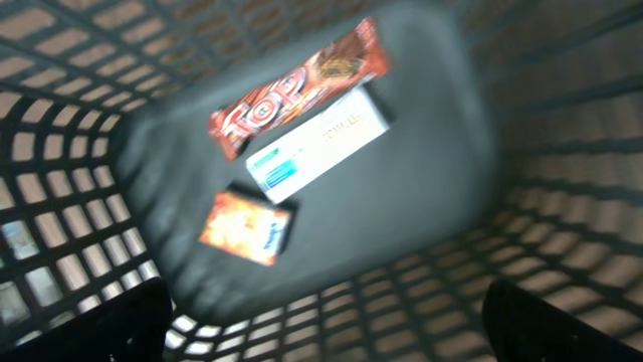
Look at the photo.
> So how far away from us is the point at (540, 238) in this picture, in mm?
253 millimetres
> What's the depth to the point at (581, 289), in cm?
20.0 centimetres
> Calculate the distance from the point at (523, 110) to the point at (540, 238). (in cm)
10.6 centimetres
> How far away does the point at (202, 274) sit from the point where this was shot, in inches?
13.2 inches
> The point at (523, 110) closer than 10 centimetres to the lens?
No
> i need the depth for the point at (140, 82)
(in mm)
260 millimetres
